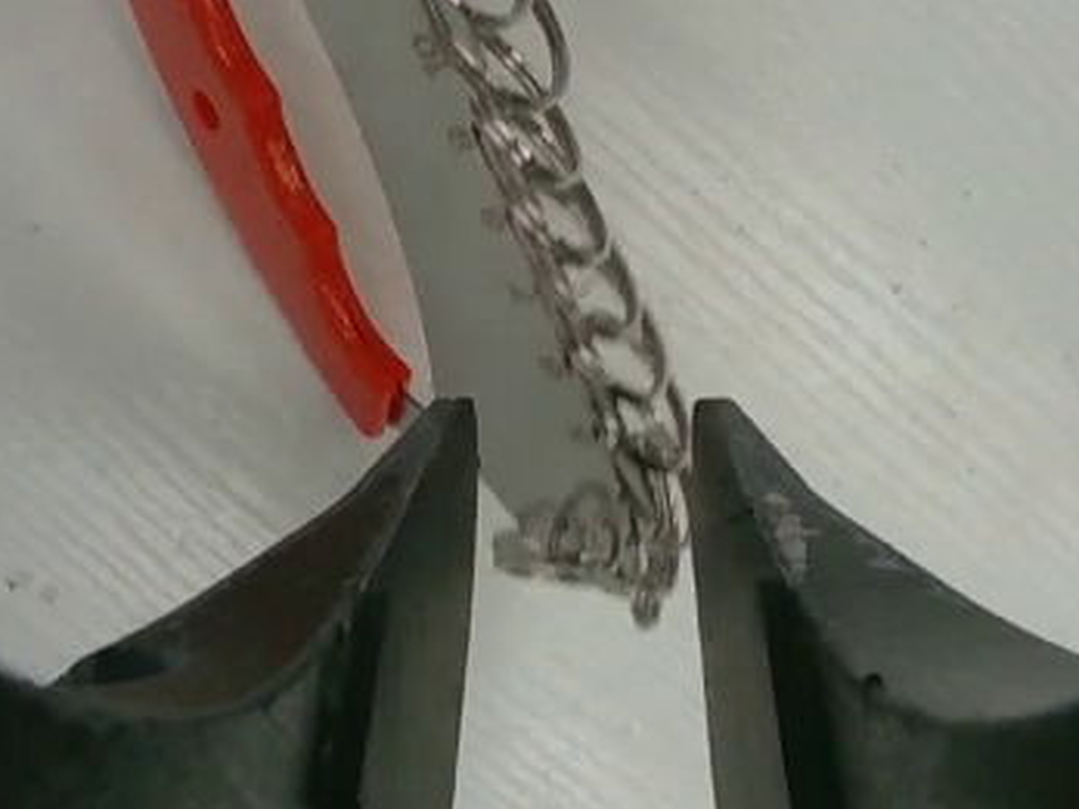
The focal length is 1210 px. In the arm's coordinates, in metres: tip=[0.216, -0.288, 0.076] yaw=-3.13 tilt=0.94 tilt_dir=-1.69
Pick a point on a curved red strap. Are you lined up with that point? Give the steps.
Curved red strap: at (224, 97)
Going straight down, the gripper lands at: (521, 397)
Offset right in the picture ≈ -0.047 m
Offset up in the picture ≈ 0.048 m
Picture right, in the arm's axes = (cos(yaw), sin(yaw)) = (cos(-3.13), sin(-3.13)) = (-1.000, -0.012)
Picture up, in the arm's axes = (-sin(yaw), cos(yaw)) = (0.012, -1.000)
Move = offset right × picture right + offset up × picture up = -0.047 × (-1.000, -0.012) + 0.048 × (0.012, -1.000) = (0.048, -0.047) m
Goal = tip + move = (0.216, -0.288) + (0.048, -0.047) = (0.264, -0.335) m
Distance to move = √(0.048² + (-0.047)²) = 0.067 m
Lined up (within 0.02 m)? 0.067 ≥ 0.02, so no
